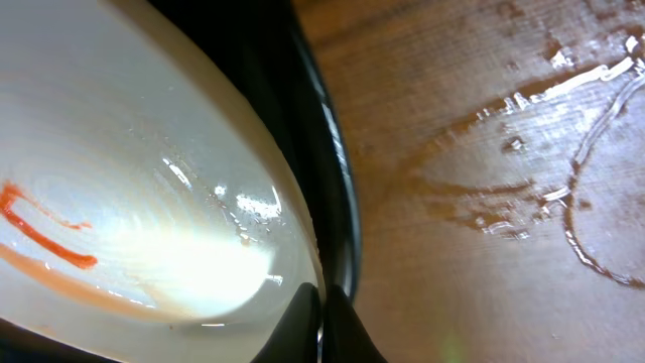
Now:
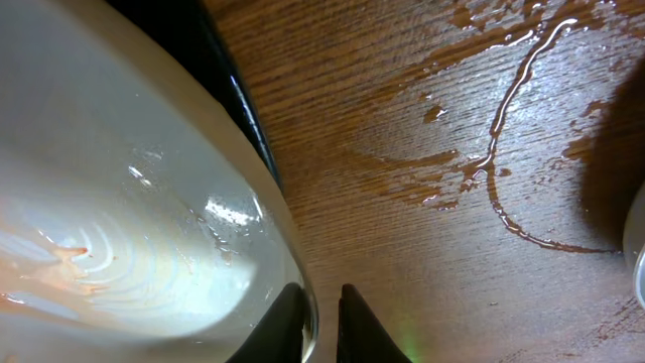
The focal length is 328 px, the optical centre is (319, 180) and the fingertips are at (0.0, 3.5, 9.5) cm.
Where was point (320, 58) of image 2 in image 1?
[404, 91]
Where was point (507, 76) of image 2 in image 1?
[595, 107]
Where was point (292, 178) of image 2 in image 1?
[362, 201]
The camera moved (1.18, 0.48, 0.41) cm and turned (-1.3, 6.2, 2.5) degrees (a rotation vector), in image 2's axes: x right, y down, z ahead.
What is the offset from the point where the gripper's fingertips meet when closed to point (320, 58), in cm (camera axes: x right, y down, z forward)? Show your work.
Match in image 1: (404, 91)
Lens distortion: small
Without the rotation = (404, 91) rotated by (1.3, -6.2, -2.5) degrees = (363, 82)
Parallax in x = 363 - 320 = 43 px
Pixels from centre = 363 - 319 = 44 px
Depth = (focal length × move right - pixels from centre × move ahead) / parallax = (328 × 1.18 - 44 × 0.41) / 43 = (387.04 - 18.04) / 43 = 369 / 43 = 8.6 cm
Right of the camera = (x - centre x) × depth / focal length = (320 - 319) × 8.6 / 328 = 0.0 cm
Down from the camera = (y - centre y) × depth / focal length = (58 - 180) × 8.6 / 328 = -3.2 cm
Offset = (right, down, depth) - fingertips = (0.0, -3.2, 8.6) - (0.0, 3.5, 9.5) = (0.0, -6.7, -0.9) cm
Between the fingers? no
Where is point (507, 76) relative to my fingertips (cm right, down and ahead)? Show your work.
Match in image 1: (595, 107)
Lens distortion: small
Without the rotation = (595, 107) rotated by (1.3, -6.2, -2.5) degrees = (537, 95)
Parallax in x = 537 - 507 = 30 px
Pixels from centre = 537 - 319 = 218 px
Depth = (focal length × move right - pixels from centre × move ahead) / parallax = (328 × 1.18 - 218 × 0.41) / 30 = (387.04 - 89.38) / 30 = 297.66 / 30 = 9.9 cm
Right of the camera = (x - centre x) × depth / focal length = (507 - 319) × 9.9 / 328 = 5.7 cm
Down from the camera = (y - centre y) × depth / focal length = (76 - 180) × 9.9 / 328 = -3.1 cm
Offset = (right, down, depth) - fingertips = (5.7, -3.1, 9.9) - (0.0, 3.5, 9.5) = (5.7, -6.6, 0.4) cm
Between the fingers? no
